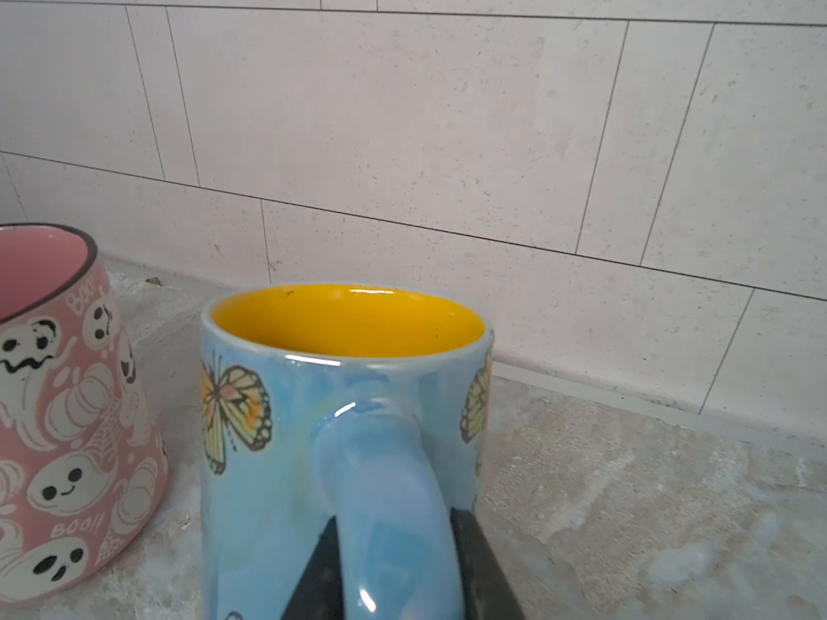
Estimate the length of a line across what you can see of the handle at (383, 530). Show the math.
Actual size ≈ 1.8 cm
Opposite edges: (338, 538), (449, 519)
Apparent size = √((449 − 338)² + (538 − 519)²) = 113 px
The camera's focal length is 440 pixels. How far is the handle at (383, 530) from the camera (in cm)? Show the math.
Distance from the camera = focal length × actual size ÷ apparent size = 440 × 1.8 ÷ 113 = 7.0 cm
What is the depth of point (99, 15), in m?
0.33
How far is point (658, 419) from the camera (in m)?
0.27
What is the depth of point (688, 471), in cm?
23.6
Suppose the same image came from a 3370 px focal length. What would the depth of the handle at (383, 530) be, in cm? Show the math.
Distance from the camera = focal length × actual size ÷ apparent size = 3370 × 1.8 ÷ 113 = 53.7 cm
